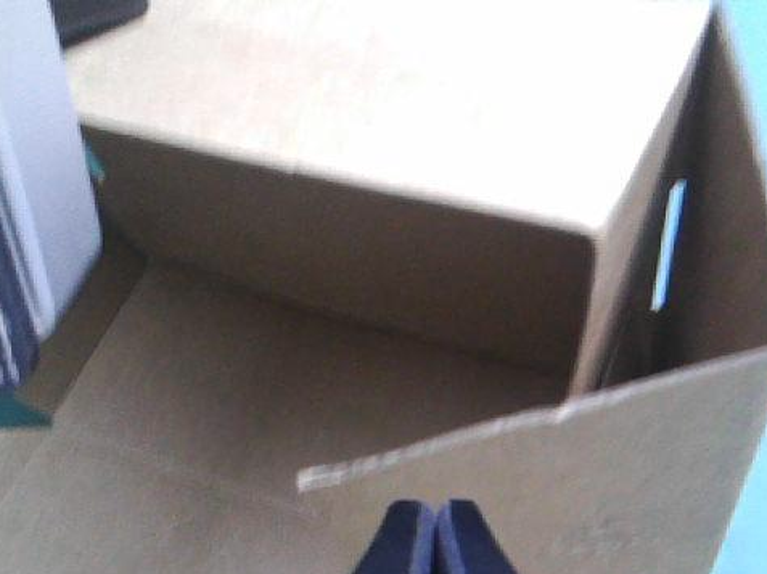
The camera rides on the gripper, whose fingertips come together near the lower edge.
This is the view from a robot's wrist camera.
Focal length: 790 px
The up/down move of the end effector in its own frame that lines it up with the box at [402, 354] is 0.066m down.
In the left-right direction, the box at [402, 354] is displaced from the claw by 0.013m to the left.
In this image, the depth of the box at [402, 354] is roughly 0.386m.
